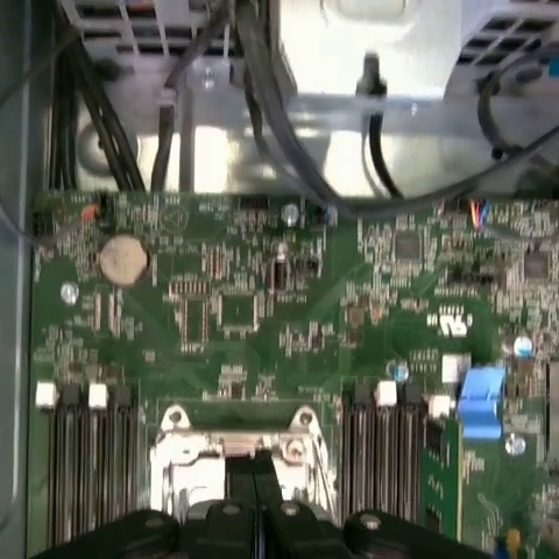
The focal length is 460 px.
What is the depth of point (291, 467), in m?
0.191
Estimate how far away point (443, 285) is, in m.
0.201
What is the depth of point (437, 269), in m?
0.201
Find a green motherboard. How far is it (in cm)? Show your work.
Position in the image: (234, 309)
Edges: (32, 373), (549, 379)
Size in the image = √((549 - 32)² + (379 - 373)²) = 517 px
Actual size ≈ 22.5 cm
Distance = focal length × actual size / size in the image = 460 × 22.5 / 517 = 20.0 cm
